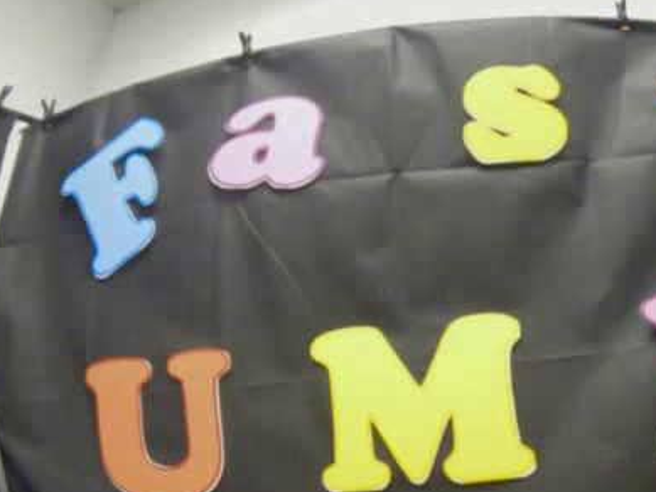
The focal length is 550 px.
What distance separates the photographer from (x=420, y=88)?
1.055 meters

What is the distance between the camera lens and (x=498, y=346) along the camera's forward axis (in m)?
0.828

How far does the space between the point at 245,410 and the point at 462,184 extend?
0.579 meters

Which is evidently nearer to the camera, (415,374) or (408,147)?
(415,374)

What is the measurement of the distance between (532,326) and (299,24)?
38.21 inches

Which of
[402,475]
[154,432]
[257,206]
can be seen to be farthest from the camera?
[257,206]

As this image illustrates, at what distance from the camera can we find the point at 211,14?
130.0 centimetres

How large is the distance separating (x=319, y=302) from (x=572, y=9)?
0.962m

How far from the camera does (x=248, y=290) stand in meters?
0.959

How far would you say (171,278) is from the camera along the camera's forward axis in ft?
3.285

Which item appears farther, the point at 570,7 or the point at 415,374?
the point at 570,7

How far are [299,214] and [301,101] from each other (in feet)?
0.960

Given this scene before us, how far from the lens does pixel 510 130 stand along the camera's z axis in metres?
0.979

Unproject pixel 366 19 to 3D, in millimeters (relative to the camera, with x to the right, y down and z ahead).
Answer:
(45, -622, 1206)

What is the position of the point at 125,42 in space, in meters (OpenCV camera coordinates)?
(-0.598, -0.663, 1.335)

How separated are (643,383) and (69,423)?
40.46 inches

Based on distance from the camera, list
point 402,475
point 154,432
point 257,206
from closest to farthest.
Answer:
point 402,475 < point 154,432 < point 257,206

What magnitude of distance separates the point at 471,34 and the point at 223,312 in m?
0.821

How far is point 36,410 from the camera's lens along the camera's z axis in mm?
900

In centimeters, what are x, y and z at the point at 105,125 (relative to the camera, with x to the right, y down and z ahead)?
(-52.4, -33.7, 115.1)

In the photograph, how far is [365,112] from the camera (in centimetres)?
105.4

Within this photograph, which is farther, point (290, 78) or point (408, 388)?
point (290, 78)

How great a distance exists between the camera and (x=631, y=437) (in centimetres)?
69.4
